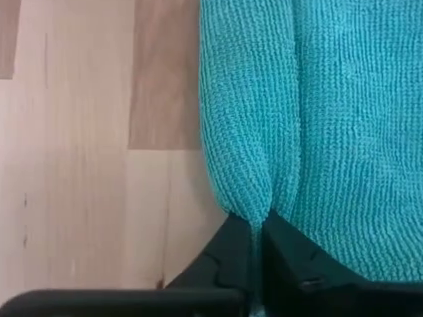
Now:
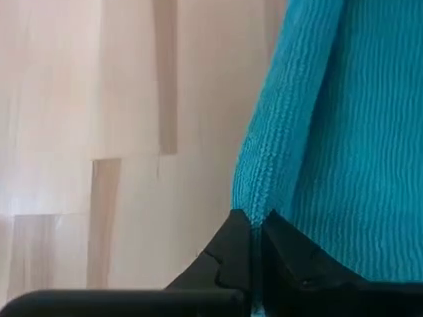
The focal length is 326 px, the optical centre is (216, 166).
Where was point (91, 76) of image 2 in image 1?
out of view
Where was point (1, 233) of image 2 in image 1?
out of view
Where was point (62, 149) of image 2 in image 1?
out of view
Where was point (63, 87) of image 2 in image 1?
out of view
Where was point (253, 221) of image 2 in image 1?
on the gripper
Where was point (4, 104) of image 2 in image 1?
out of view
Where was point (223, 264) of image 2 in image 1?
on the gripper
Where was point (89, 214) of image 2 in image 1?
out of view
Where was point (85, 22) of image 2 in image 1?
out of view
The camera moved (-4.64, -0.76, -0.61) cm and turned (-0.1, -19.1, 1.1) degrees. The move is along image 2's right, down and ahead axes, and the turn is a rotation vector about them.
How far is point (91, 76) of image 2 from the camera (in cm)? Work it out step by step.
In image 1: out of view, so can't triangulate
Depth by eye ~ 17.0 cm
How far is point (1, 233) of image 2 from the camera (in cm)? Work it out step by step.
In image 1: out of view, so can't triangulate
Depth by eye ~ 16.5 cm
